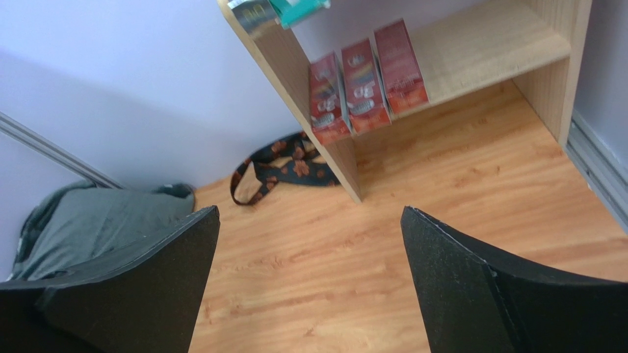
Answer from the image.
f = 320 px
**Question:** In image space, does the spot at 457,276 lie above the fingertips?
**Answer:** no

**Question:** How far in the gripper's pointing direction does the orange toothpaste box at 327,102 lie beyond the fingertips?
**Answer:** 34.6 centimetres

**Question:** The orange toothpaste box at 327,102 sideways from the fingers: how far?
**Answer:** right: 2.9 centimetres

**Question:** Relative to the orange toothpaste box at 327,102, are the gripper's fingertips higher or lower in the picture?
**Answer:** lower

